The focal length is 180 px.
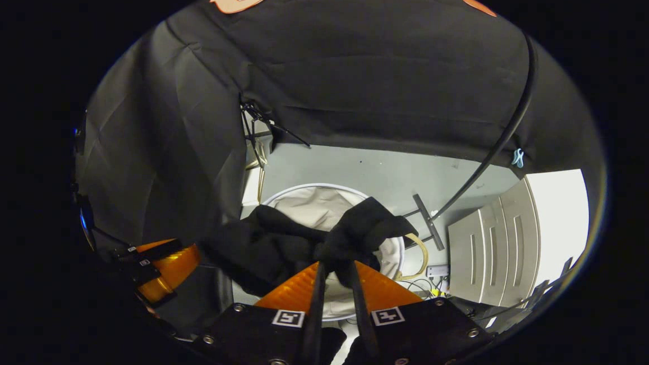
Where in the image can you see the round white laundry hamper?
(302, 201)

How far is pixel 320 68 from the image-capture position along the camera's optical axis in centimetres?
59.9

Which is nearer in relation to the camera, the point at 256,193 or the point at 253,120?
the point at 253,120

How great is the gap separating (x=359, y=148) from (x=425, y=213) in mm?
605

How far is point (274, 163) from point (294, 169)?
6.56 inches

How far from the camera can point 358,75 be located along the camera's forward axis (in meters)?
0.60

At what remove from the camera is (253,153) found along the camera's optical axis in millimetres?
1062

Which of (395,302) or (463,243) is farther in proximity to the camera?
(463,243)

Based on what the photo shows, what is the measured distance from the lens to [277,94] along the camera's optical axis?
773mm

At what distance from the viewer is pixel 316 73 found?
2.056 ft

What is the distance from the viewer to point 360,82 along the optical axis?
2.080 feet

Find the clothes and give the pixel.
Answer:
(285, 245)

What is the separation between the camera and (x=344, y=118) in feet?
2.89

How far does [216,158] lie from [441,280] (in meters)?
1.34

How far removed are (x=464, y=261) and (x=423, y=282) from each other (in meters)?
0.23

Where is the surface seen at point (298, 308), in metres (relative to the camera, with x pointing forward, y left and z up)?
(0.083, 0.017, -0.088)

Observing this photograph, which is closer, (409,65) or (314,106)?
(409,65)

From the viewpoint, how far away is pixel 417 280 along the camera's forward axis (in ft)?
2.08

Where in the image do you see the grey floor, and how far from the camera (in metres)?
(375, 172), 1.019 metres

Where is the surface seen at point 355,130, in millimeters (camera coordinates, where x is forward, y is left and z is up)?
(955, -172, 334)
